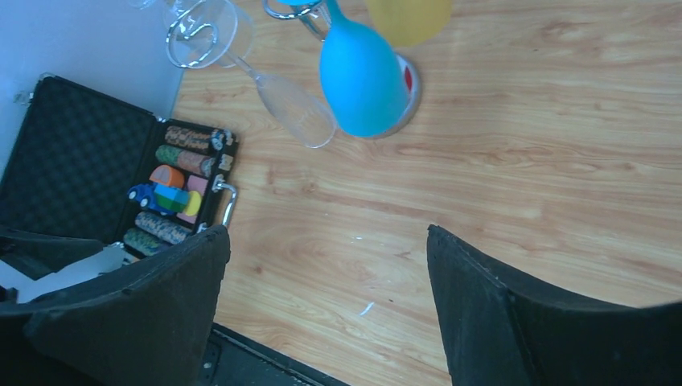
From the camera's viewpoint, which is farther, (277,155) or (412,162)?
(277,155)

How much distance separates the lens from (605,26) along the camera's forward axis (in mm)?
445

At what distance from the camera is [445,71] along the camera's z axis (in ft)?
1.733

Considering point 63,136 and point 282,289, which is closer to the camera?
point 282,289

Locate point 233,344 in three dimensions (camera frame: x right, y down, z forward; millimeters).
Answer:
(-183, 270, 604)

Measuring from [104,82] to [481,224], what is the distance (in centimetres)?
79.0

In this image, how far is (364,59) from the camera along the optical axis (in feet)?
0.947

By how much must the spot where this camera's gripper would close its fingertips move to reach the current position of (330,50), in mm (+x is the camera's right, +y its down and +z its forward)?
(0, -135, 136)

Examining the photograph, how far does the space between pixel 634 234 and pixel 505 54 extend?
11.21 inches

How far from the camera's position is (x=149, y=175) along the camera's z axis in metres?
0.733

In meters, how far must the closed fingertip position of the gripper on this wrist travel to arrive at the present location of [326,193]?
0.431

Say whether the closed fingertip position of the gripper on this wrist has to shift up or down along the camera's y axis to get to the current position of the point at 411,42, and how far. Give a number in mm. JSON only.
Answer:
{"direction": "up", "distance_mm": 173}

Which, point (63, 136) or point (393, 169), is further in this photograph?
point (63, 136)

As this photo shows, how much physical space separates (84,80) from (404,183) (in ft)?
2.217

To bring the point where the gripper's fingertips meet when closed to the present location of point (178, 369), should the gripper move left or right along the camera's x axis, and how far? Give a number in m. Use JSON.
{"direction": "left", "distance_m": 0.042}

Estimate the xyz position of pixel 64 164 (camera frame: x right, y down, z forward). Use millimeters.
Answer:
(-522, -51, 653)

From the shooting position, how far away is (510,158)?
0.466 meters

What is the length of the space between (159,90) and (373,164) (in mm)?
604

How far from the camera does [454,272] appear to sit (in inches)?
4.25

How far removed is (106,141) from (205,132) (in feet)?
0.682

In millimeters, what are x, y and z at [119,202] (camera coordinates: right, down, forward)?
(-466, 24, 731)

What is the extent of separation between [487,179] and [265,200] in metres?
0.374

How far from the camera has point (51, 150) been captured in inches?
25.02

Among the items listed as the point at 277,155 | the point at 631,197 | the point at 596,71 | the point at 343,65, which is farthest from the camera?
the point at 277,155

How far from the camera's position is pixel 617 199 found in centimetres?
40.6

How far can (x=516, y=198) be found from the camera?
0.453 m

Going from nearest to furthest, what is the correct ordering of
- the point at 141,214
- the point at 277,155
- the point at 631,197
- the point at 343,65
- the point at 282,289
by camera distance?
1. the point at 343,65
2. the point at 631,197
3. the point at 282,289
4. the point at 277,155
5. the point at 141,214
